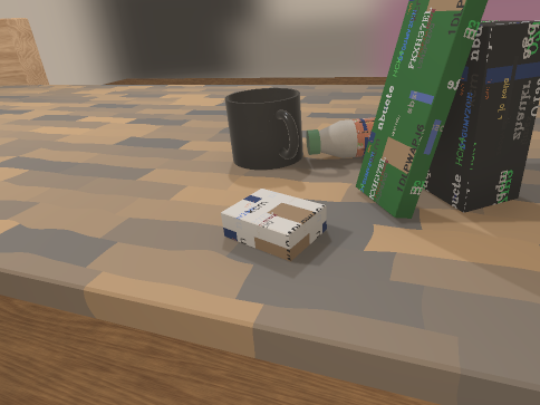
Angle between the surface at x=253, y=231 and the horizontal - 90°
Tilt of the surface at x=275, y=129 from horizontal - 90°
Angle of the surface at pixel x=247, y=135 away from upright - 0°
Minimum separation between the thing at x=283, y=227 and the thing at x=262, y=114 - 0.08 metres
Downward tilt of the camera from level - 27°
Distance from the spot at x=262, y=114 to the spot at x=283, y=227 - 0.18 metres
